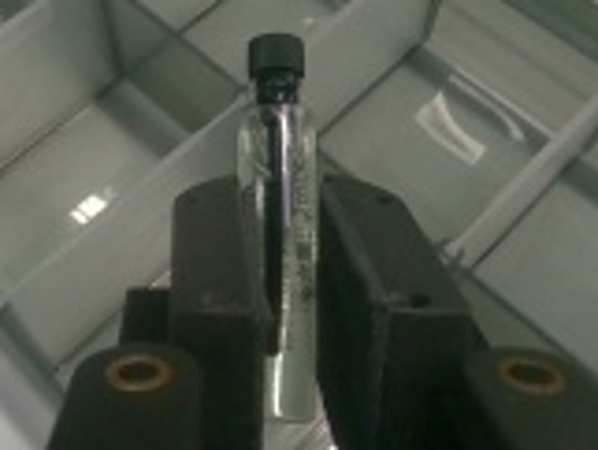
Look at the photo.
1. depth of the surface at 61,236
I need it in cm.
19 cm
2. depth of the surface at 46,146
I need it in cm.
20 cm
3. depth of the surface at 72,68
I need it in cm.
19 cm
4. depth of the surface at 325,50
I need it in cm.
17 cm
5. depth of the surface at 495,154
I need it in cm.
20 cm
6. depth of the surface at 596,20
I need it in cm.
17 cm
